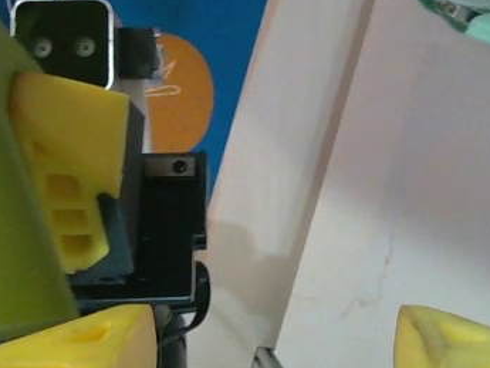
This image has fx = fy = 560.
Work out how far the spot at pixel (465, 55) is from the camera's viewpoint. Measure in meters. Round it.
0.50 meters
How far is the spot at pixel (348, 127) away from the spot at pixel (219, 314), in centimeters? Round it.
31 centimeters
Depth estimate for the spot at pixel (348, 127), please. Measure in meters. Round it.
0.70 meters
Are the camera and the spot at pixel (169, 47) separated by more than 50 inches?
nope
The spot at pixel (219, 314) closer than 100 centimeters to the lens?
yep
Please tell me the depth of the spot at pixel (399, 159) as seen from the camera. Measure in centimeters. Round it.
57 centimeters
